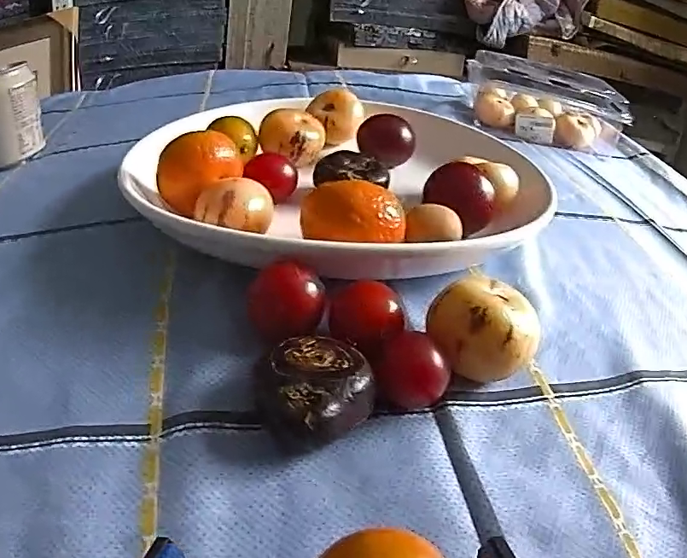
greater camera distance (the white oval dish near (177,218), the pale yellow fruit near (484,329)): The white oval dish.
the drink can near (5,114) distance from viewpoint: 36.7 centimeters.
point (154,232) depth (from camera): 28.9 centimeters.
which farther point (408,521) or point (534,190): Point (534,190).
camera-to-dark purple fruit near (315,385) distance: 16.7 centimeters.
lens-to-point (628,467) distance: 17.4 centimeters.
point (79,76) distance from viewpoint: 122.5 centimeters.
